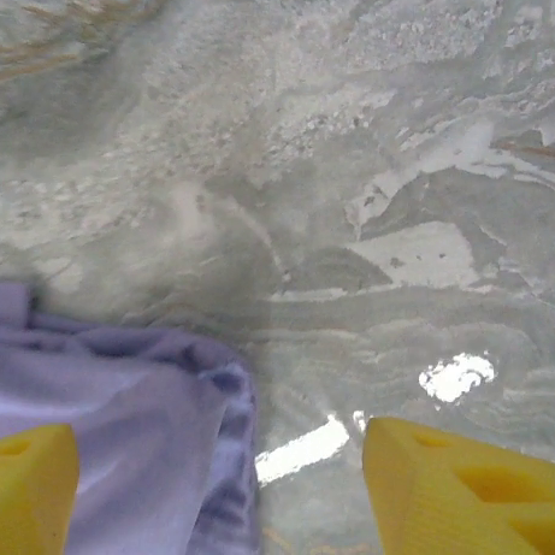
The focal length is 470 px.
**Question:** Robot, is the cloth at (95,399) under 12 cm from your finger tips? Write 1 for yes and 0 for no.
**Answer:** 1

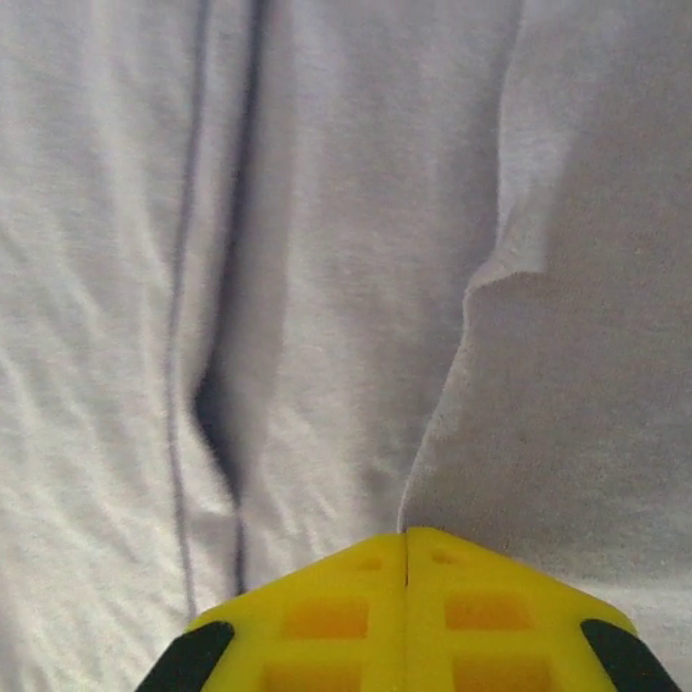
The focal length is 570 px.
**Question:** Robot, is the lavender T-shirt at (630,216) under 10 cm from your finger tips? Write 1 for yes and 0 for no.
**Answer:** 1

